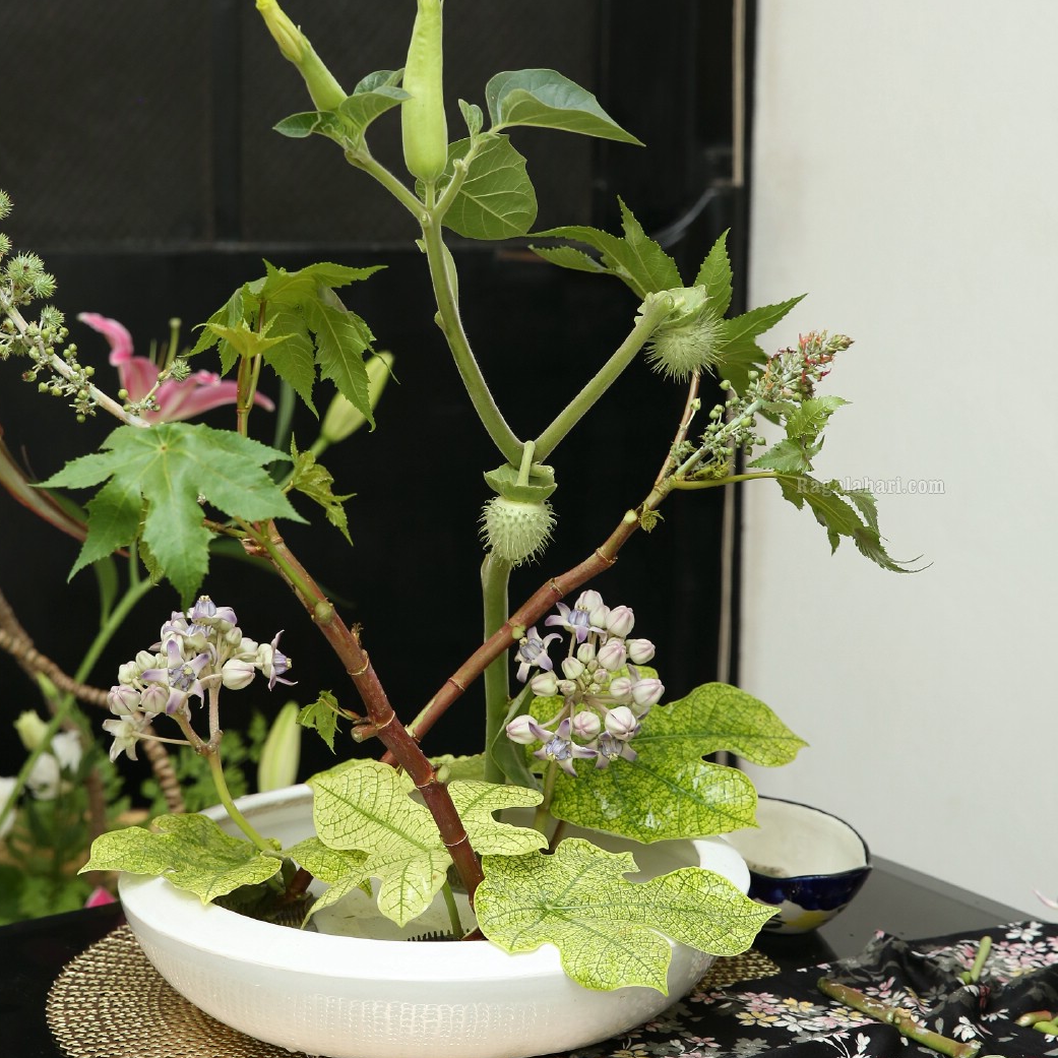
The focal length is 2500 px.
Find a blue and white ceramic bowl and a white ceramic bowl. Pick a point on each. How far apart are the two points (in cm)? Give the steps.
Blue and white ceramic bowl: pixel (803, 862), depth: about 145.8 cm
White ceramic bowl: pixel (393, 974), depth: about 117.5 cm
Difference across the image: about 23.3 cm
Depth difference = 145.8 - 117.5 = 28.3 cm
Straight-line distance = sqrt(difference across the image^2 + depth difference^2) = sqrt(23.3^2 + 28.3^2) = 36.7 cm
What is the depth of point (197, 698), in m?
1.264
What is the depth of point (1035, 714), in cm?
211.0
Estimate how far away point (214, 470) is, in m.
1.156
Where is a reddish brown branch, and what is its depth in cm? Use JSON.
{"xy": [376, 704], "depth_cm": 124.5}
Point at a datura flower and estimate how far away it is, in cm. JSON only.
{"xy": [428, 34], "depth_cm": 126.0}
